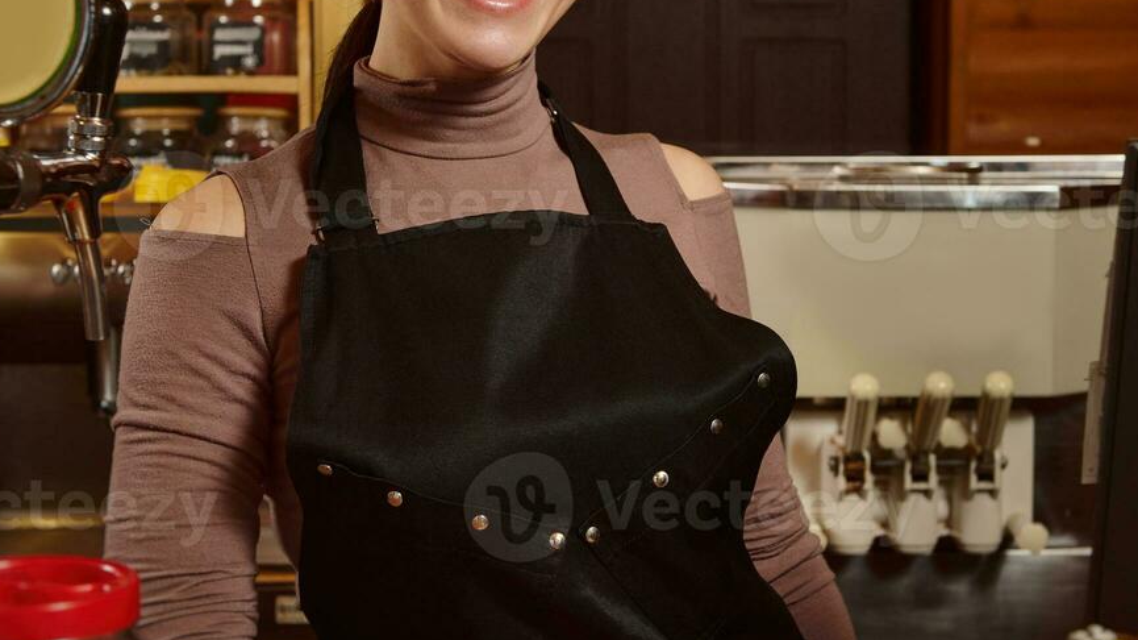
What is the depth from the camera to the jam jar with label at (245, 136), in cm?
251.4
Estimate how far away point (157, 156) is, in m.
2.455
